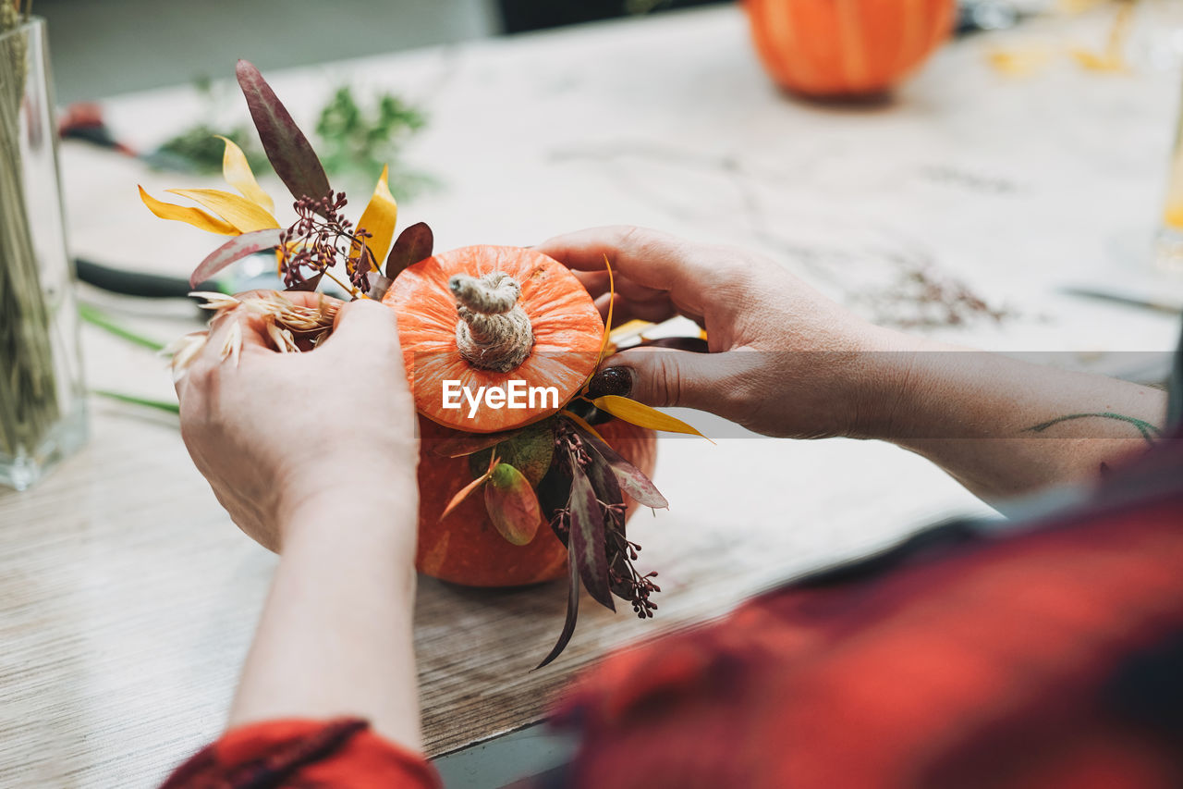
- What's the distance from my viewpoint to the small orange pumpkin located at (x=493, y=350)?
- around 46.7 centimetres
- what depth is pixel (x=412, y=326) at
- around 47.7 centimetres
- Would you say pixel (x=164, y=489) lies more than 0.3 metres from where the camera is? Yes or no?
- yes
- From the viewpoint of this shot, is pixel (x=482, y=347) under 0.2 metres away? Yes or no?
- no
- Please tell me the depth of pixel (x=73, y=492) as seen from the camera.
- around 61.0 centimetres
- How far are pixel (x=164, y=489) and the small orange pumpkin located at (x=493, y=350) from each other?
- around 24.3 centimetres
